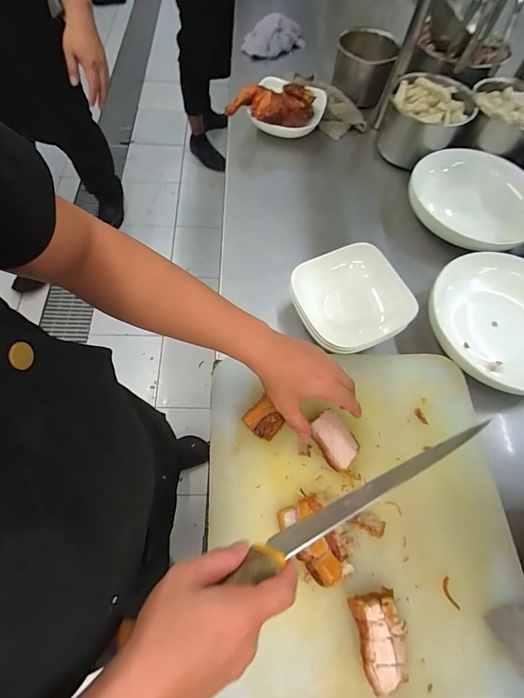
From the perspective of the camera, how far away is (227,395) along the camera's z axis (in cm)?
48.1

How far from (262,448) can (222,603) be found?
8.26 inches

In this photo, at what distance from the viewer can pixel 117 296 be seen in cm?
35.1

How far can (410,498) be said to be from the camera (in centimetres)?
43.1

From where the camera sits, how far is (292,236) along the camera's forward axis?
2.345 feet

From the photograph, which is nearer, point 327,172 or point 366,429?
point 366,429

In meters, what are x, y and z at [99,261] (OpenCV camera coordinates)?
(-0.151, -0.081, 0.326)

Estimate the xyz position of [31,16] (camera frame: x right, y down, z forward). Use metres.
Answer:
(-0.550, -0.797, 0.818)

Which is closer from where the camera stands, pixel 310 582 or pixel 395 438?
pixel 310 582

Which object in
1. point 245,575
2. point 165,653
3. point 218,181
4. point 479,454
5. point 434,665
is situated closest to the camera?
point 165,653

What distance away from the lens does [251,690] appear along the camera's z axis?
0.348 m

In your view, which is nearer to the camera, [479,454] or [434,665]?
[434,665]

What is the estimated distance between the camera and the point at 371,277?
0.522 meters

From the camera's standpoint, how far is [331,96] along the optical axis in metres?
0.782

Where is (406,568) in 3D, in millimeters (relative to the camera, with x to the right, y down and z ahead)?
(156, 238, 404)

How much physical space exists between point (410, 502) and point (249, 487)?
18.7 centimetres

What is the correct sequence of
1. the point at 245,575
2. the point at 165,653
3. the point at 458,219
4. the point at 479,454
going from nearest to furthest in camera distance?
the point at 165,653
the point at 245,575
the point at 479,454
the point at 458,219

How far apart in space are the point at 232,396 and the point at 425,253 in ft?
1.430

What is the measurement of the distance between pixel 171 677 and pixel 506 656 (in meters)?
0.348

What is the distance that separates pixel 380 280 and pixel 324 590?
39.0 cm

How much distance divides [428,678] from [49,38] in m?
1.378

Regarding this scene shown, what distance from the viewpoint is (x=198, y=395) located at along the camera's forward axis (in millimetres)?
1353

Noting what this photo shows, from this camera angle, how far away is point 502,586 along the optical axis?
40.1cm
